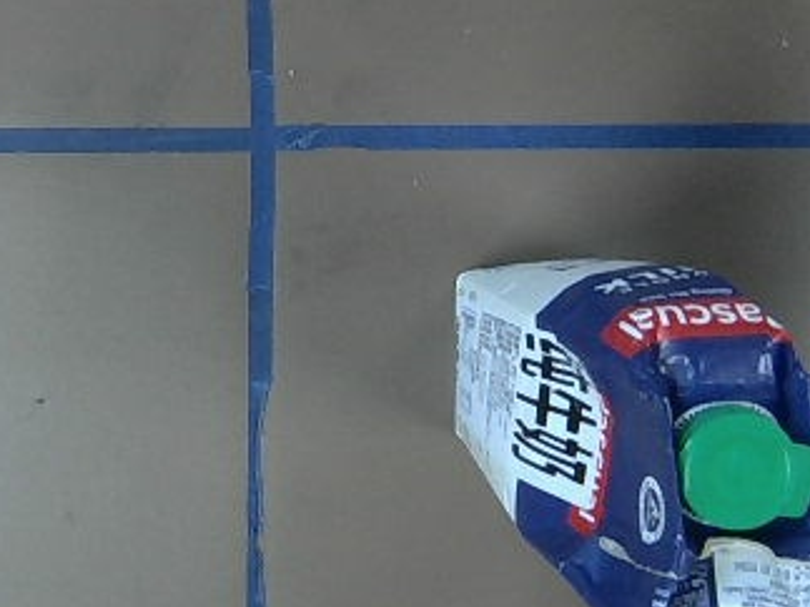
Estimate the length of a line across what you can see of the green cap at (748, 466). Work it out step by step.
Actual size ≈ 3.2 cm
Opposite edges: (748, 405), (748, 527)
Size in pixels = 527 − 405 = 122 px
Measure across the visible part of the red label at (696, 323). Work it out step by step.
Actual size ≈ 4.5 cm
Opposite edges: (602, 334), (767, 316)
Size in pixels = √((767 − 602)² + (334 − 316)²) = 166 px
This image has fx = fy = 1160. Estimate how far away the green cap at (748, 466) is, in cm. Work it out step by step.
Depth = focal length × actual size ÷ size in pixels = 1160 × 3.2 ÷ 122 = 30.4 cm
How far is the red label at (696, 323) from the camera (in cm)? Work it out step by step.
Depth = focal length × actual size ÷ size in pixels = 1160 × 4.5 ÷ 166 = 31.4 cm
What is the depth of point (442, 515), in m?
0.504
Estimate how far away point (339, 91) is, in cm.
47.2
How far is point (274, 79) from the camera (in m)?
0.471
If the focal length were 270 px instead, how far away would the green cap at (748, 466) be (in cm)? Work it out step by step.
Depth = focal length × actual size ÷ size in pixels = 270 × 3.2 ÷ 122 = 7.1 cm
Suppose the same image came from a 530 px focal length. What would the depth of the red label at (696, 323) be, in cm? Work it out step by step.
Depth = focal length × actual size ÷ size in pixels = 530 × 4.5 ÷ 166 = 14.4 cm
